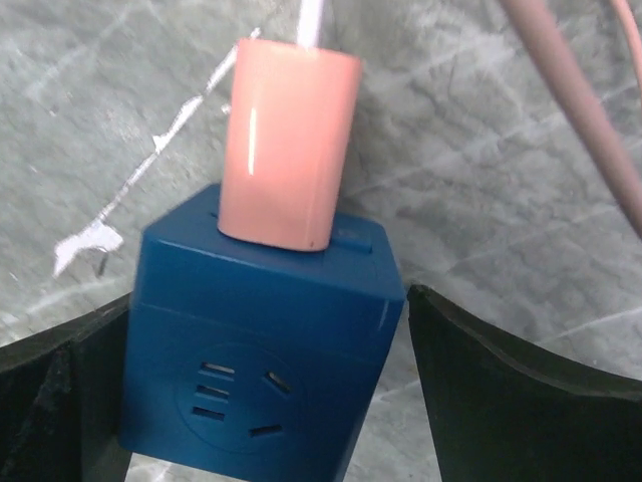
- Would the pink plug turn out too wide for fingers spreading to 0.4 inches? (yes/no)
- yes
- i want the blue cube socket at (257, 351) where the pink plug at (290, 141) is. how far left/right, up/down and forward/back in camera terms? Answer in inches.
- right by 0.3 inches, up by 1.7 inches, back by 0.1 inches
